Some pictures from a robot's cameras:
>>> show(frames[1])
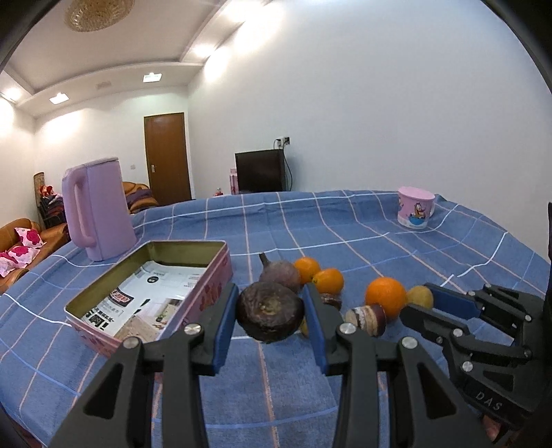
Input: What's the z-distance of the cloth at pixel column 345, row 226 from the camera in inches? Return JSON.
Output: {"value_in": 17.7}
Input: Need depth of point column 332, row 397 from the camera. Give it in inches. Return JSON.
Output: {"value_in": 4.7}
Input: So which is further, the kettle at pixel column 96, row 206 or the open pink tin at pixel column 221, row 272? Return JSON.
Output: {"value": "kettle"}
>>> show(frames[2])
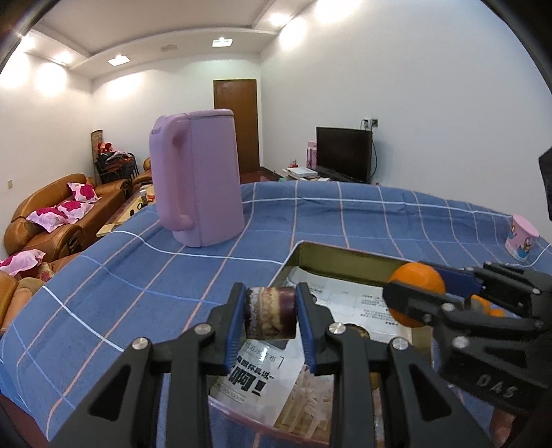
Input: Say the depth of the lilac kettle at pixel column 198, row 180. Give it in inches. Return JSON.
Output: {"value_in": 11.4}
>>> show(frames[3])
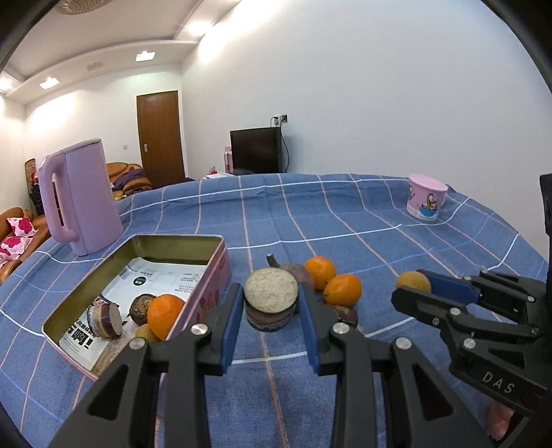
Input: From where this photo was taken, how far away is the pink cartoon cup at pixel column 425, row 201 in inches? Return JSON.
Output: {"value_in": 14.5}
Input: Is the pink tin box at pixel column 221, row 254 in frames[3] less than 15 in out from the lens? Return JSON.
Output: {"value": true}
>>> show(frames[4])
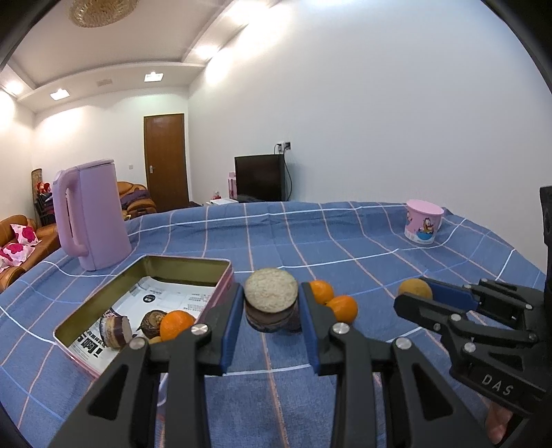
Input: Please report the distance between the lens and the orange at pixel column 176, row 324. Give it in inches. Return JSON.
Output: {"value_in": 6.3}
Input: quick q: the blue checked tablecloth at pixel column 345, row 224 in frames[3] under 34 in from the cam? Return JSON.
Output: {"value": true}
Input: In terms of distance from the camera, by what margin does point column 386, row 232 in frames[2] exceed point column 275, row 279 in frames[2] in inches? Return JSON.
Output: {"value_in": 6.1}
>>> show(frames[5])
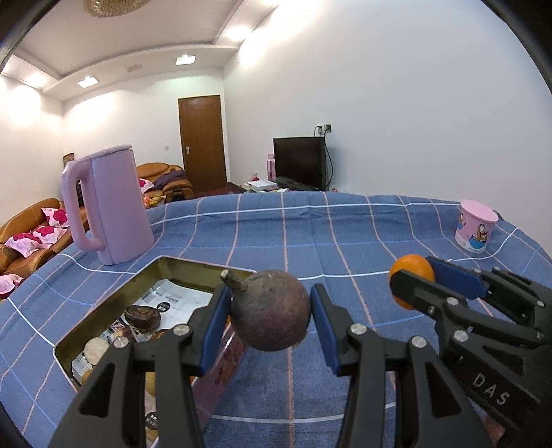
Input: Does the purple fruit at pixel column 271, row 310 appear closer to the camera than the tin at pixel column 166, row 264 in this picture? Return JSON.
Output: {"value": true}
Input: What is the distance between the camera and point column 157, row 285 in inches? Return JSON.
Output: {"value_in": 10.0}
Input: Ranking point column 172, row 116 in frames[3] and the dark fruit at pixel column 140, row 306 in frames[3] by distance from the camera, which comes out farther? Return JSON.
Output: {"value": "point column 172, row 116 in frames[3]"}
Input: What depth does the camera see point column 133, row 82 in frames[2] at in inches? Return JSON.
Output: {"value_in": 103.1}
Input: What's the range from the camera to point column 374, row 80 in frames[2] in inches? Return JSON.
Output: {"value_in": 48.0}
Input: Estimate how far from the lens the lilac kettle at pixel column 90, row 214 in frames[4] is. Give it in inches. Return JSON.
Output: {"value_in": 11.6}
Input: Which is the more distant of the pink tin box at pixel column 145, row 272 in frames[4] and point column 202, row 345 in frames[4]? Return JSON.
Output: {"value": "pink tin box at pixel column 145, row 272 in frames[4]"}
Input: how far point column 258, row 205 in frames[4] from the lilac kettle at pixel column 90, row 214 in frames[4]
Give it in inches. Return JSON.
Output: {"value_in": 14.8}
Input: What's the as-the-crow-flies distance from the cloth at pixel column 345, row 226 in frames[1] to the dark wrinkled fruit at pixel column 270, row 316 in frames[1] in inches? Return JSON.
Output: {"value_in": 15.4}
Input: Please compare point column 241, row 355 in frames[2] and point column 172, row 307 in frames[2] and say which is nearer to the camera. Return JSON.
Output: {"value": "point column 241, row 355 in frames[2]"}
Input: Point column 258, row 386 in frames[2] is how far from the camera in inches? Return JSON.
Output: {"value_in": 5.4}
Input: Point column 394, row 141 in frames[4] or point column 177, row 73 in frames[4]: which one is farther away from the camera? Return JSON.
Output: {"value": "point column 177, row 73 in frames[4]"}
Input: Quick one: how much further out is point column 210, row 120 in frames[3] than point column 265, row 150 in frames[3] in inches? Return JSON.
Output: {"value_in": 38.7}
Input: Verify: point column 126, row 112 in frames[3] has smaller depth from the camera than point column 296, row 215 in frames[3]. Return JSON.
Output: {"value": false}
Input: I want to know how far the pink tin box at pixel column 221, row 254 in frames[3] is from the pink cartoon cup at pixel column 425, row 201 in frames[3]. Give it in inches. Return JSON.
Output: {"value_in": 17.0}
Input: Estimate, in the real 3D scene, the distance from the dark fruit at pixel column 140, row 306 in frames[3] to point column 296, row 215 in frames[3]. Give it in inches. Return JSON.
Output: {"value_in": 12.6}
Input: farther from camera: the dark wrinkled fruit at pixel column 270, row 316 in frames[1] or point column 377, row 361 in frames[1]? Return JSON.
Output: {"value": "dark wrinkled fruit at pixel column 270, row 316 in frames[1]"}
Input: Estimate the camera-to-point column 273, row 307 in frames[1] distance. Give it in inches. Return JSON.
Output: {"value_in": 4.1}
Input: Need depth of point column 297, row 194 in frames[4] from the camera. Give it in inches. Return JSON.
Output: {"value_in": 70.1}
